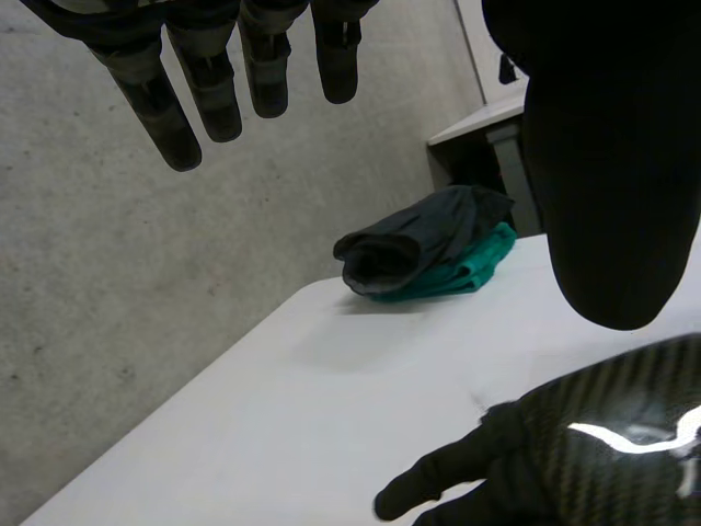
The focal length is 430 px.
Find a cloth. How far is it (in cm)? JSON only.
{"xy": [427, 235], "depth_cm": 55.4}
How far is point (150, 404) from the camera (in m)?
0.654
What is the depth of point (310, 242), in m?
1.034
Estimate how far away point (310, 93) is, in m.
1.132
